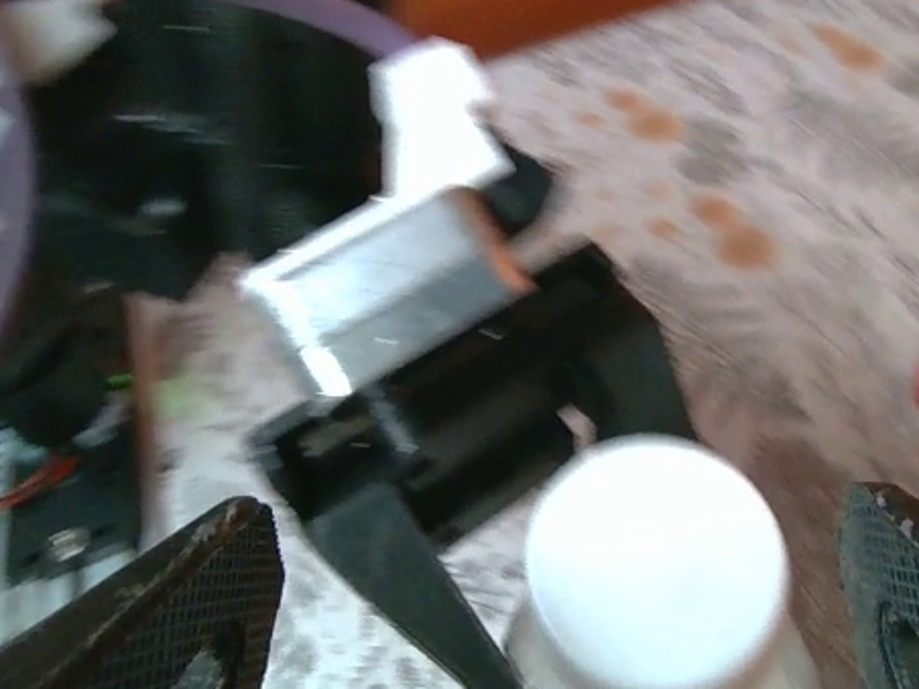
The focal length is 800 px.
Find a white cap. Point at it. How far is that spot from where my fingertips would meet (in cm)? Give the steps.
Where the fingertips would meet: at (560, 526), depth: about 9.6 cm
White cap: at (655, 557), depth: about 11.2 cm
Ahead = object depth - fingertip depth = 11.2 - 9.6 = 1.6 cm
Right of the fingertips: about 1.4 cm
Down from the fingertips: about 1.0 cm
Straight-line distance = sqrt(ahead^2 + right^2 + down^2) = sqrt(1.6^2 + 1.4^2 + 1.0^2) = 2.3 cm
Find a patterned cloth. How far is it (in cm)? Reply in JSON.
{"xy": [781, 143], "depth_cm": 60.3}
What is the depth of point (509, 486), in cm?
21.9
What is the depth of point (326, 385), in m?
0.124
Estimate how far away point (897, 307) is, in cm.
48.6
